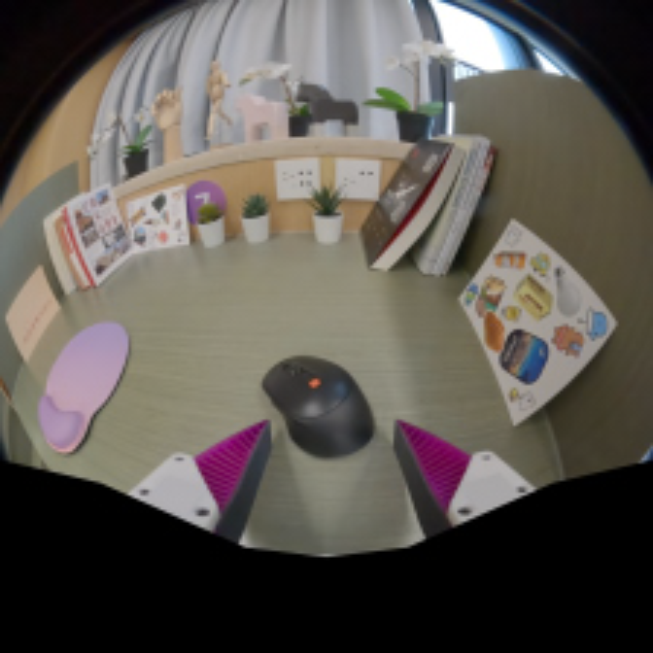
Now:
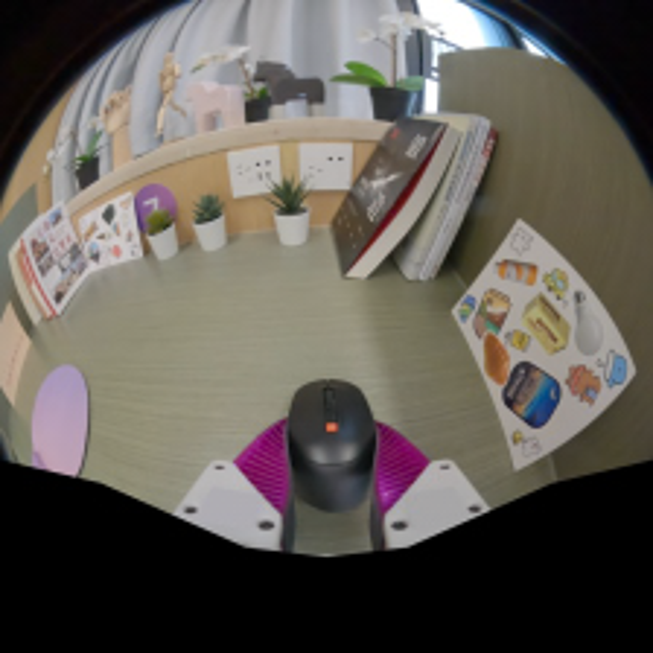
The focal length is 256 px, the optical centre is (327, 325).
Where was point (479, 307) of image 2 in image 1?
[480, 292]
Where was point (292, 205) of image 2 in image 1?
[329, 209]
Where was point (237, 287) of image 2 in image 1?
[279, 270]
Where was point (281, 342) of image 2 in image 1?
[315, 309]
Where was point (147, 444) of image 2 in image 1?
[186, 379]
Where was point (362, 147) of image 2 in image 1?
[389, 164]
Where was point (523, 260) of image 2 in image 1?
[514, 250]
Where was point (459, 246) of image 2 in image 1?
[468, 249]
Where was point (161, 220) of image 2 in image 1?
[211, 212]
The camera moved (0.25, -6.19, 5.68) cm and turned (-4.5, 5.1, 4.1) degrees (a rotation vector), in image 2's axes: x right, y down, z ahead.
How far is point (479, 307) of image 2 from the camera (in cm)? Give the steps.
In image 1: (480, 292)
Lens distortion: too large to triangulate
Depth by eye ≈ 25.2 cm
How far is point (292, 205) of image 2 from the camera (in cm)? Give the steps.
In image 1: (329, 209)
Lens distortion: too large to triangulate
Depth by eye ≈ 37.8 cm
